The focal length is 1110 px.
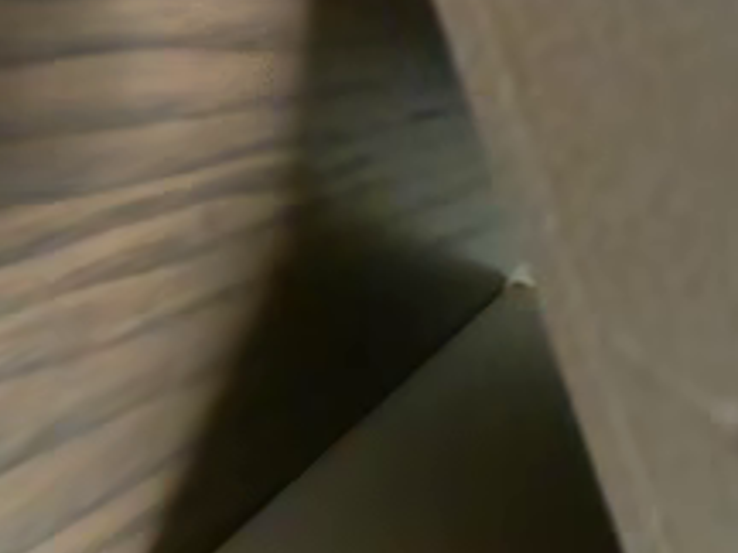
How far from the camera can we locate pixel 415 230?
0.721 ft

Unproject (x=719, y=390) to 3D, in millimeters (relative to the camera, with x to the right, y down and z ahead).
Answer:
(34, 11, 104)

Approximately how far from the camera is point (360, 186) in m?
0.18

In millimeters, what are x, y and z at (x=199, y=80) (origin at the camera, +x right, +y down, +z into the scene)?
(-17, -20, 118)

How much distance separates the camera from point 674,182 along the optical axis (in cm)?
9.9

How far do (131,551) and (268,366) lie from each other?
3.5cm

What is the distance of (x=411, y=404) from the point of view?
24.6 centimetres

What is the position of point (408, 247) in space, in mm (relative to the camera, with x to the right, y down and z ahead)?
(8, -5, 219)

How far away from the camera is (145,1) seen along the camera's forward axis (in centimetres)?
10.4

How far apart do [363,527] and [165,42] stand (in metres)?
0.11

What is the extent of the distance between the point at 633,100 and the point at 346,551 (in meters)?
0.11

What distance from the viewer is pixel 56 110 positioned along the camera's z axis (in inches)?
3.89

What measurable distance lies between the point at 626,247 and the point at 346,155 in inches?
2.78

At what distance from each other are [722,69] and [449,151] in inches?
4.94

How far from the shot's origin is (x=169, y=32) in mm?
109

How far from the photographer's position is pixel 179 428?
15.0 cm

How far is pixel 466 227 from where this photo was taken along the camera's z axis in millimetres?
262
